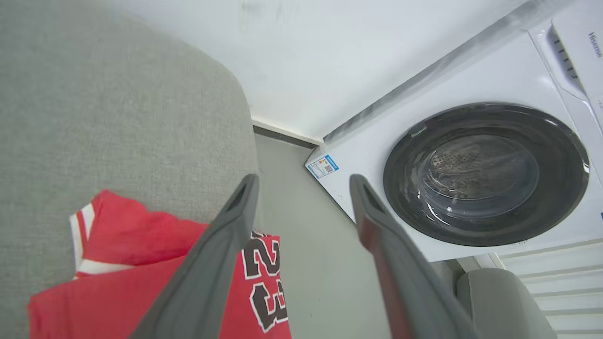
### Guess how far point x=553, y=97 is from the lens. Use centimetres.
It's about 48.0 cm away.

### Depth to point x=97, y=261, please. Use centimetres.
Maybe 15.7 cm.

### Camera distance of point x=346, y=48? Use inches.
About 22.4 in from the camera.

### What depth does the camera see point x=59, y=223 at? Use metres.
It's 0.153 m away.

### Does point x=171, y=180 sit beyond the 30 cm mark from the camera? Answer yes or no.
No

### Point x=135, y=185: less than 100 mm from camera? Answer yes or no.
No

